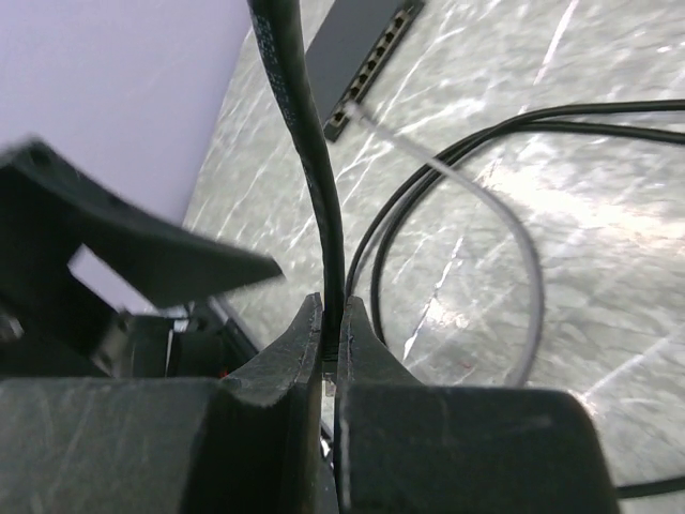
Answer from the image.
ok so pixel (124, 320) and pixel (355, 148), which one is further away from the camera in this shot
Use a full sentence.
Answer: When pixel (124, 320) and pixel (355, 148) are compared by camera distance, the farther is pixel (355, 148).
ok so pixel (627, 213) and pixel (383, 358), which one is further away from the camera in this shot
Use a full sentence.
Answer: When pixel (627, 213) and pixel (383, 358) are compared by camera distance, the farther is pixel (627, 213).
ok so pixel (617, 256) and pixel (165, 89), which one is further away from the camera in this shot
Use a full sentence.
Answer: When pixel (617, 256) and pixel (165, 89) are compared by camera distance, the farther is pixel (165, 89).
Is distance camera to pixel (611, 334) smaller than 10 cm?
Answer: no
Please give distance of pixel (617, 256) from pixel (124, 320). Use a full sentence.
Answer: Pixel (124, 320) lies at a distance from pixel (617, 256) of about 27.7 cm.
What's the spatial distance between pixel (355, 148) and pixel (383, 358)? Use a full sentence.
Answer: The estimated distance from pixel (383, 358) to pixel (355, 148) is 35.7 cm.
